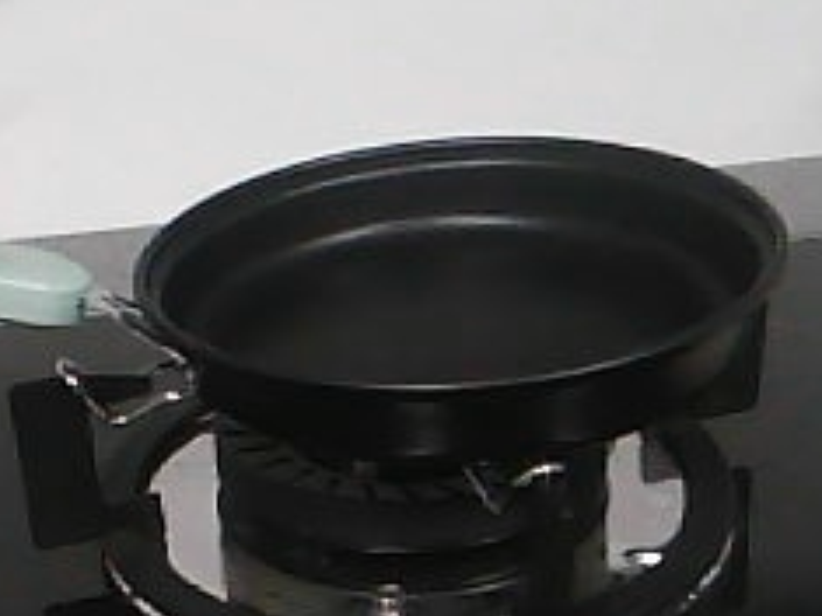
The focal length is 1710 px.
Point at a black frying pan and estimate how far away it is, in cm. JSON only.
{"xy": [442, 299], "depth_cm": 49.7}
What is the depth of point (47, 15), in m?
0.694
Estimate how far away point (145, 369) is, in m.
0.460
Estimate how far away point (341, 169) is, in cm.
51.5
